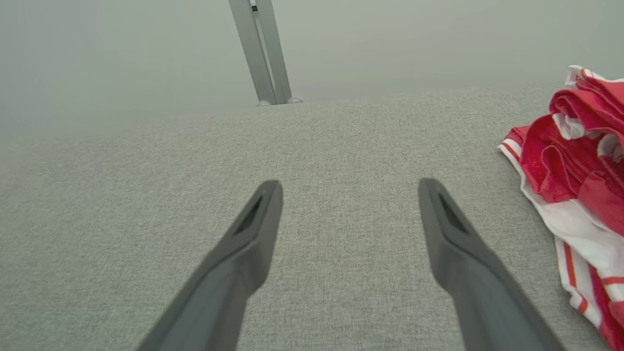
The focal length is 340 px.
Can you tell how much farther the camera is from the spot at pixel (259, 73) than from the spot at pixel (132, 193)? ~0.413 metres
Looking at this photo, what's the depth of the spot at pixel (135, 297)? ~0.233 metres
From the spot at pixel (135, 297), how far is the spot at pixel (50, 73)? ~0.794 metres
Work out how far the spot at pixel (400, 217) is from the camera's viewpoint. ~0.246 metres
Kindly provide the distance between the spot at pixel (187, 43) and the spot at pixel (132, 193). ~0.493 metres
Depth to the spot at pixel (340, 35), please. ~0.665 metres
